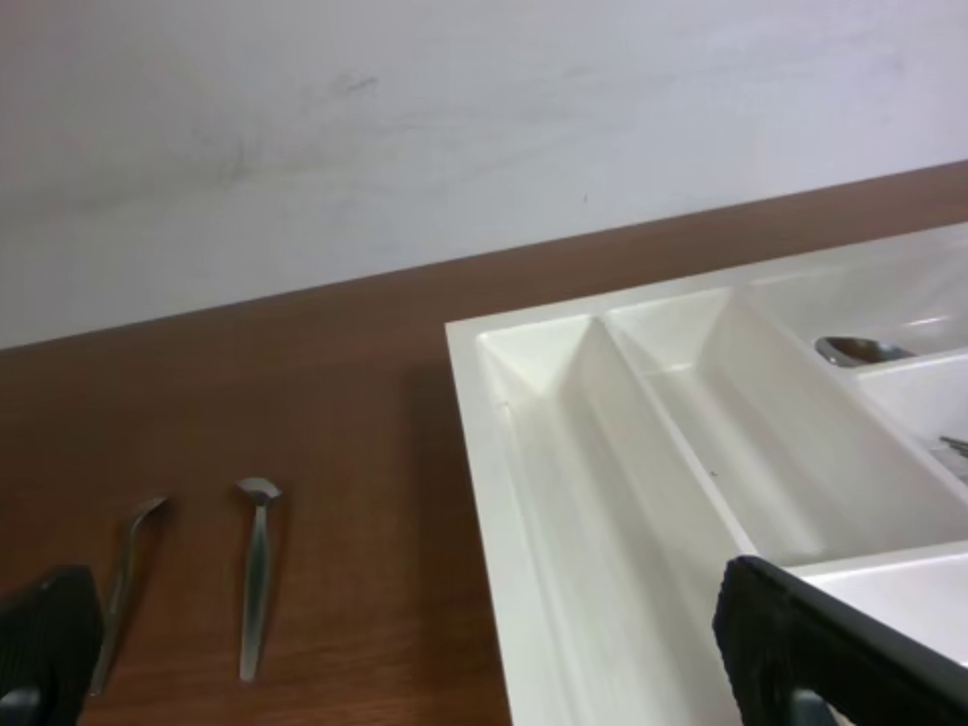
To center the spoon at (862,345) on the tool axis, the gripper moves 26.6 cm right and 8.7 cm down.
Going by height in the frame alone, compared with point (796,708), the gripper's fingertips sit higher.
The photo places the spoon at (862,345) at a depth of 38.5 cm.
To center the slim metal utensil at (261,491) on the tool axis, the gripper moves 9.0 cm left and 16.6 cm down.
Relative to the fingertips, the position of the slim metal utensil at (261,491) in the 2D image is higher.
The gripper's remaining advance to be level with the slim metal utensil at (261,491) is 24.5 cm.
